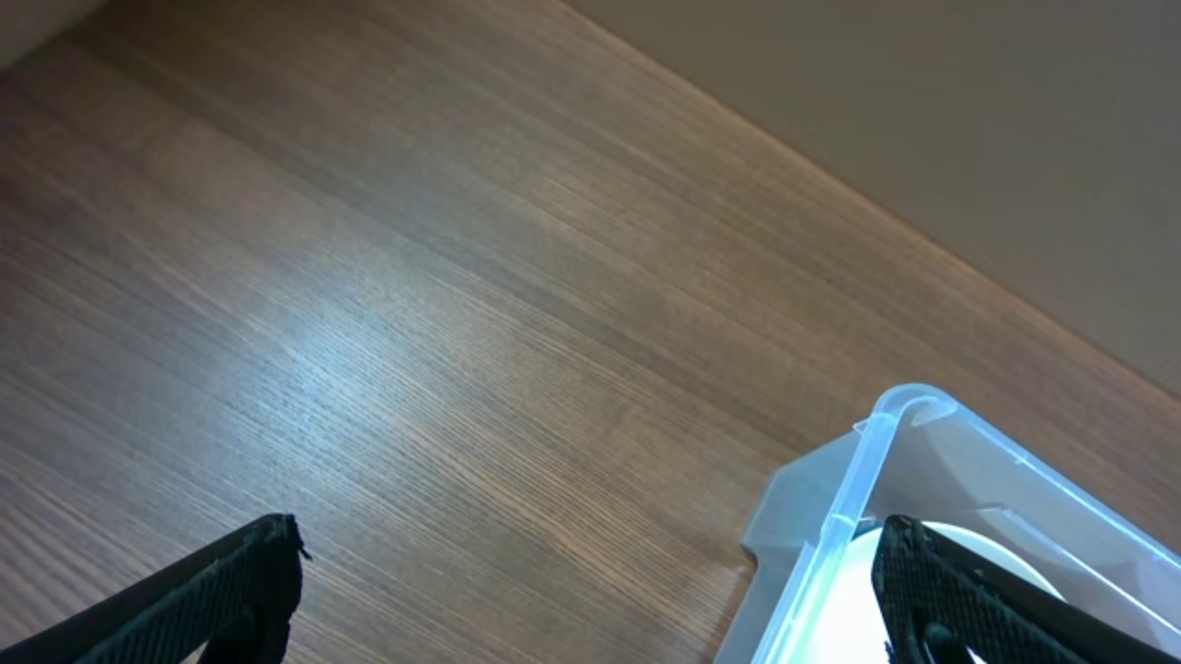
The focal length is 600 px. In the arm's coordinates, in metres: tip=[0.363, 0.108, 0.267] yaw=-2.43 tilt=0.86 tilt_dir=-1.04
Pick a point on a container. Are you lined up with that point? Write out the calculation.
Container: at (925, 463)
Spot straight below the gripper: (493, 565)
Gap right in the picture ~ 0.228 m
Gap up in the picture ~ 0.053 m
Picture right, in the arm's axes = (cos(yaw), sin(yaw)) = (cos(-2.43), sin(-2.43)) = (-0.757, -0.653)
Picture up, in the arm's axes = (-sin(yaw), cos(yaw)) = (0.653, -0.757)
Move = gap right * picture right + gap up * picture up = 0.228 * (-0.757, -0.653) + 0.053 * (0.653, -0.757) = (-0.138, -0.189) m
Target = tip + move = (0.363, 0.108) + (-0.138, -0.189) = (0.225, -0.081) m
Distance to move = sqrt((-0.138)**2 + (-0.189)**2) = 0.234 m
Lined up (within 0.02 m)? 0.234 >= 0.02, so no
